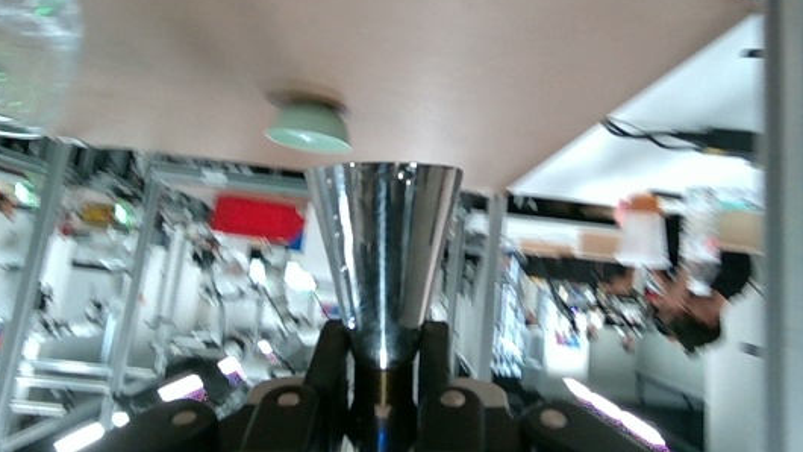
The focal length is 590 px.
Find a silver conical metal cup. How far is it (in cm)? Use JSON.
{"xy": [384, 213], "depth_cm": 14.4}
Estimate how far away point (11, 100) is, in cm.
32.2
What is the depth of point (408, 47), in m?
0.663
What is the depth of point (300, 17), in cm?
61.1
